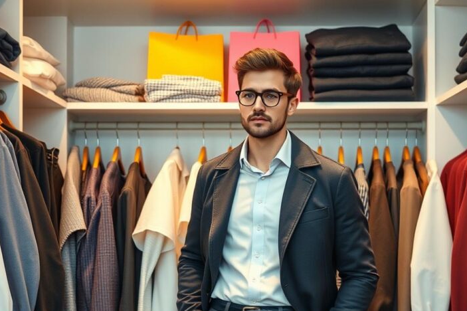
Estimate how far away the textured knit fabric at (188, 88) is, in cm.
326.2
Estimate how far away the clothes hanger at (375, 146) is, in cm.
332.4
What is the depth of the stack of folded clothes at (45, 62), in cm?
297.5
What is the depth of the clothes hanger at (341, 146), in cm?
335.9
